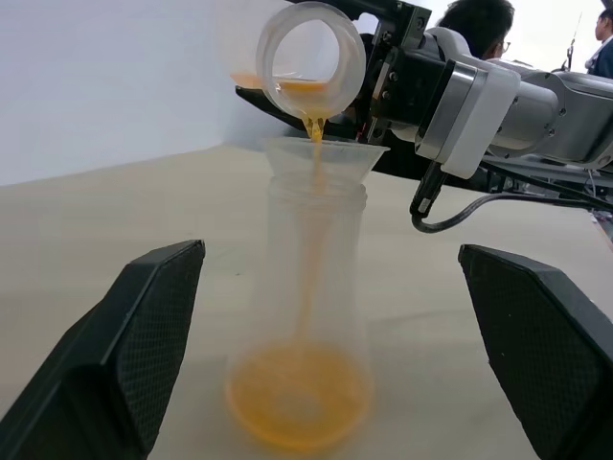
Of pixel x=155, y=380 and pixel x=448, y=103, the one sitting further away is pixel x=448, y=103.
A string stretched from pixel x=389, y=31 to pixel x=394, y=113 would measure 39 mm.
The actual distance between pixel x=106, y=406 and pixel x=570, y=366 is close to 77 mm.
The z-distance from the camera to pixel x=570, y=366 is 62 mm.
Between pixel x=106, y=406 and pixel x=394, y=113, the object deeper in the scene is pixel x=394, y=113.
